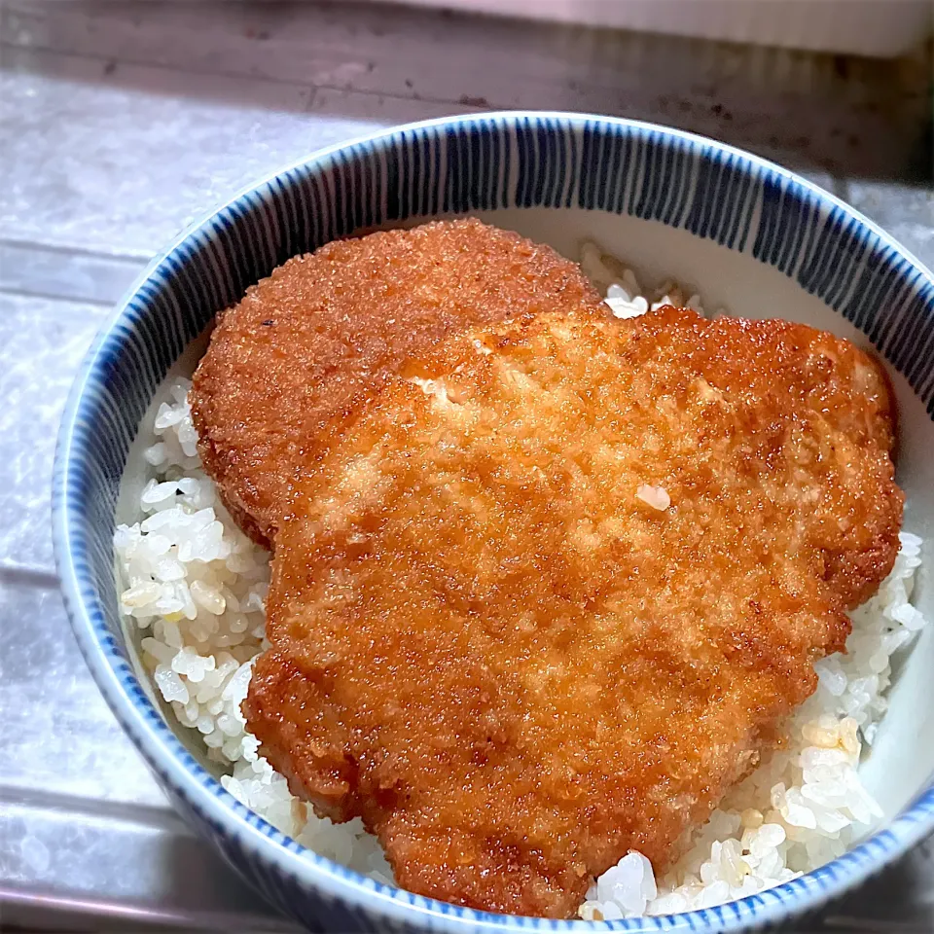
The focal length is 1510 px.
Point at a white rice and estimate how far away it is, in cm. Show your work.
Pixel: (225, 635)
Edge pixels: (125, 583), (879, 810)
Apparent size = √((879 − 125)² + (810 − 583)²) = 787 px
True size ≈ 13.0 cm
Distance = focal length × true size / apparent size = 1510 × 13.0 / 787 = 24.9 cm
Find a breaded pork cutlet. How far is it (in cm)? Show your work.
Pixel: (570, 591)
Edge pixels: (307, 800), (862, 357)
Apparent size = √((862 − 307)² + (800 − 357)²) = 710 px
True size ≈ 10.9 cm
Distance = focal length × true size / apparent size = 1510 × 10.9 / 710 = 23.2 cm
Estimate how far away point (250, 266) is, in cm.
27.5
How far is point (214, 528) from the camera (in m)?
0.26
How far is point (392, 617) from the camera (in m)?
0.23
